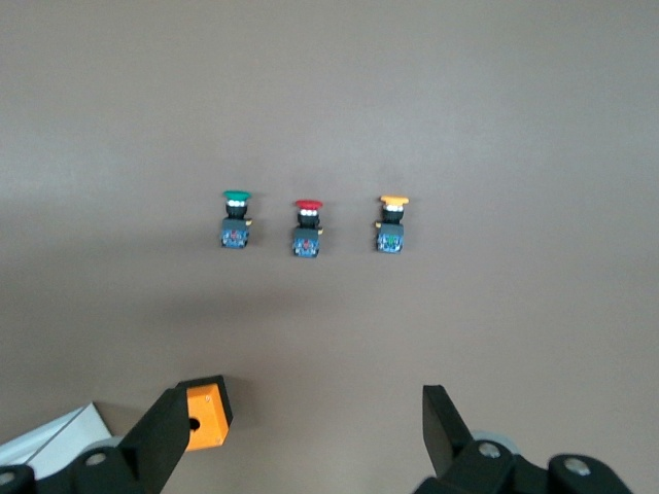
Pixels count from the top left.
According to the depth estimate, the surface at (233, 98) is 54.5cm from the camera.
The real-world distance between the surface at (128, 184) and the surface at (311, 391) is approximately 41.0cm.
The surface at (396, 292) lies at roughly 59.1cm from the camera.
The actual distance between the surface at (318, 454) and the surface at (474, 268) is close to 38.3cm.
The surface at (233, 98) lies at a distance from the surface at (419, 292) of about 38.3cm.
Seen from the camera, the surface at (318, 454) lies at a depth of 63.5cm.
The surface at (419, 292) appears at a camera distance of 59.1cm.
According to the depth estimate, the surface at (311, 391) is 61.7cm from the camera.
